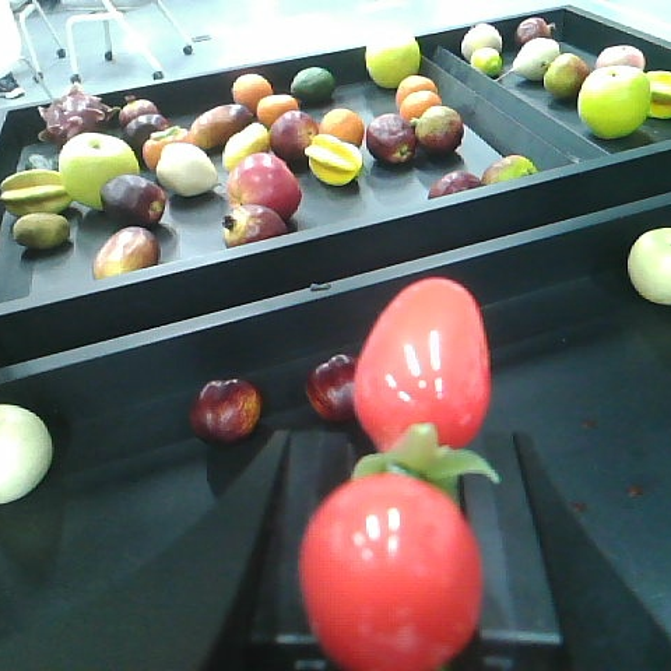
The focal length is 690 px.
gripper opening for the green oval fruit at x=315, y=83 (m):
0.08
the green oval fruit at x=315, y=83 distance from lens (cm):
132
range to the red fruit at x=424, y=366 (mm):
128
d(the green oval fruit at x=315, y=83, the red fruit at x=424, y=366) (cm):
128
